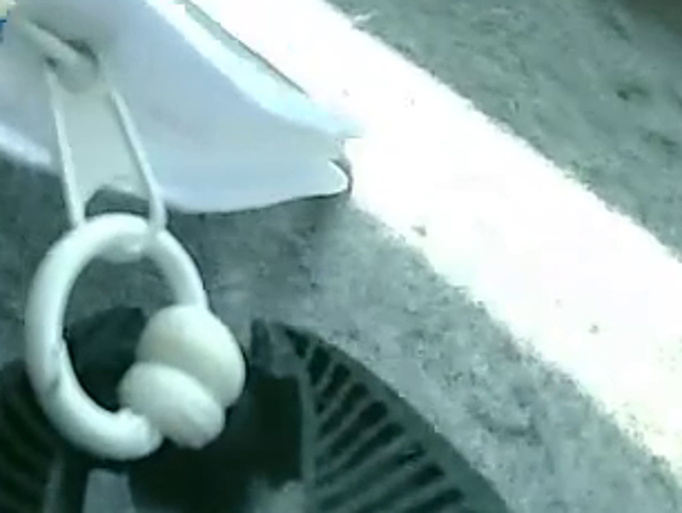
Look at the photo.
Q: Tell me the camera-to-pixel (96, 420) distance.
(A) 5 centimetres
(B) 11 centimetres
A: B
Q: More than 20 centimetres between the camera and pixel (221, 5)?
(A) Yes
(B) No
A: A
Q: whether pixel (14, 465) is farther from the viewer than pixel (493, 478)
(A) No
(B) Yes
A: A
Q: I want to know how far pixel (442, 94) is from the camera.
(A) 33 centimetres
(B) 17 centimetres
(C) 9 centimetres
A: A
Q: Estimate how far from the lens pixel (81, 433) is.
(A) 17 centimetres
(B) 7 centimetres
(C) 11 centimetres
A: C
